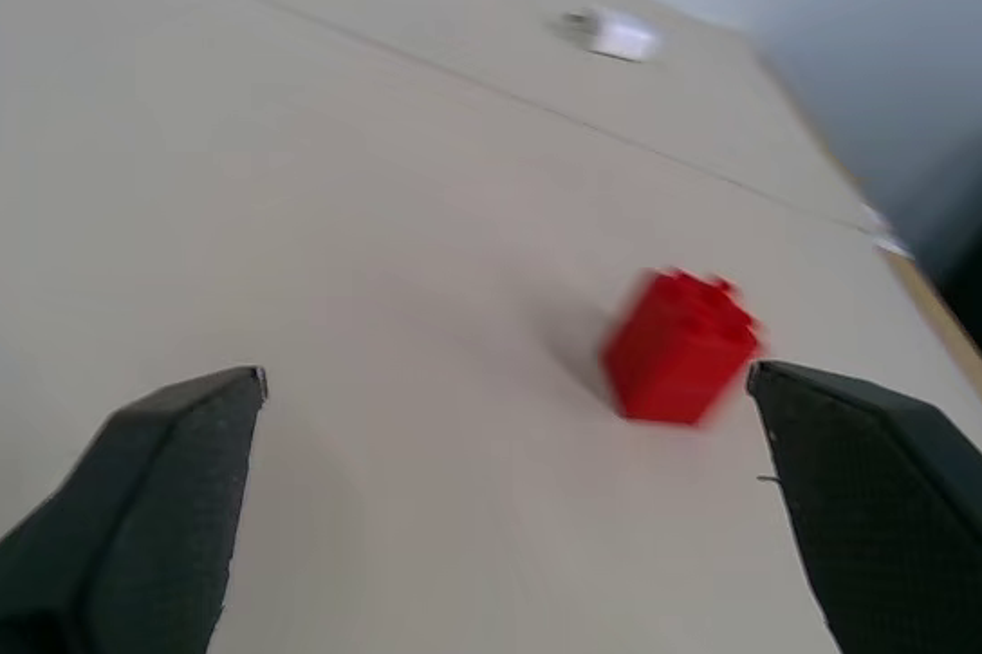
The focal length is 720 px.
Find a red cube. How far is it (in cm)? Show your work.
Position in the image: (685, 340)
Edges: (639, 418), (721, 278)
Size in pixels = √((721 - 639)² + (418 - 278)²) = 162 px
True size ≈ 5.1 cm
Distance from the camera = focal length · true size / size in pixels = 720 · 5.1 / 162 = 22.7 cm
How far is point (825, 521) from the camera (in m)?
0.082
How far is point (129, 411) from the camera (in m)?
0.074
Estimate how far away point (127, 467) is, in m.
0.065
